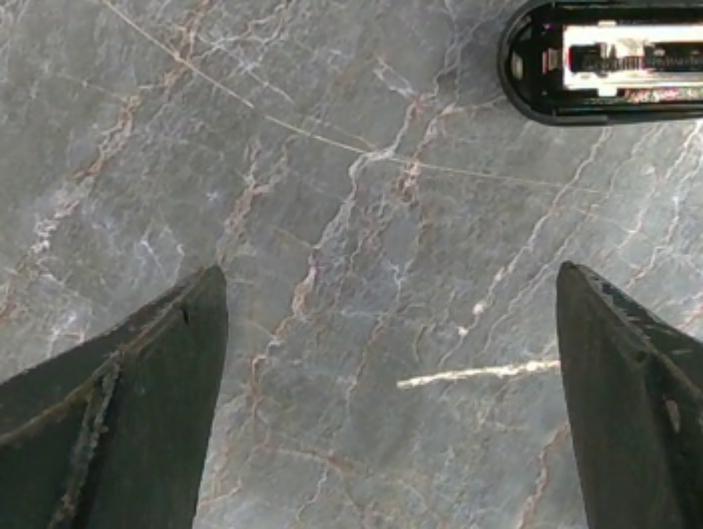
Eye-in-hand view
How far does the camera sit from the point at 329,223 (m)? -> 0.193
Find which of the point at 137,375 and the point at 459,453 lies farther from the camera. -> point at 459,453
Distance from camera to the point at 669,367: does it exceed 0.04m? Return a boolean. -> True
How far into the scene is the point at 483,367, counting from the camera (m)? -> 0.199
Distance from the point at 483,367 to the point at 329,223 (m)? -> 0.053
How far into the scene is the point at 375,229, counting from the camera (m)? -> 0.193
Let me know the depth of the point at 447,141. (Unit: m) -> 0.187
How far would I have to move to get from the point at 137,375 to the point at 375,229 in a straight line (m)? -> 0.099
